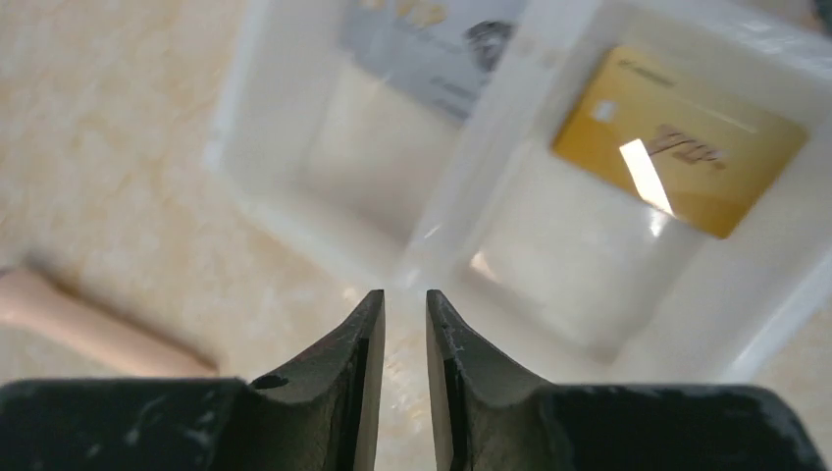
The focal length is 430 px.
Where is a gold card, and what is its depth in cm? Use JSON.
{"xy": [683, 144], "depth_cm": 18.8}
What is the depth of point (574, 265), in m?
0.233
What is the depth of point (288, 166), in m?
0.245
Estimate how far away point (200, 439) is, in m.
0.030
